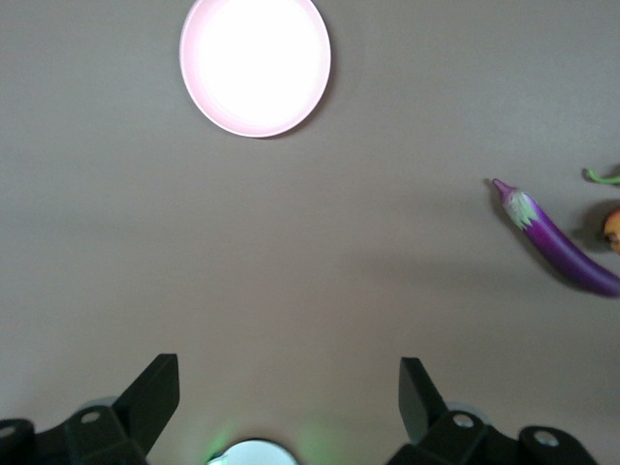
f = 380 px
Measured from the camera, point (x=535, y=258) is 21.5 in away.
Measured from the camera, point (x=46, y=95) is 21.4 in away.
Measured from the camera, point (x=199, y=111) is 20.9 in away.
